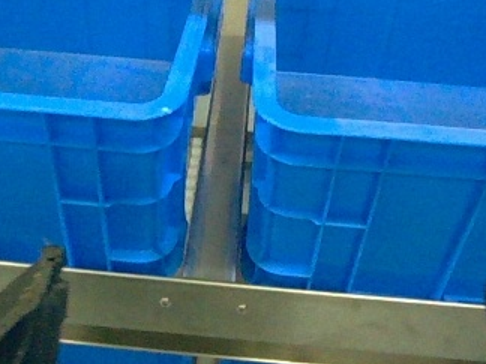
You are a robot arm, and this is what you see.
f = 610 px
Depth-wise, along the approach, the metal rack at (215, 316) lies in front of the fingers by two hundred forty-seven millimetres.
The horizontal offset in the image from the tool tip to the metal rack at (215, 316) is fourteen millimetres left.
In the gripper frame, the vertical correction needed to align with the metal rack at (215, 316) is two hundred sixty-eight millimetres down.
